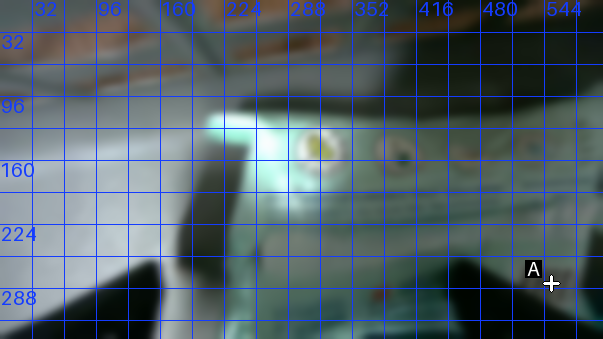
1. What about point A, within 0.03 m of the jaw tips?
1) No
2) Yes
1)
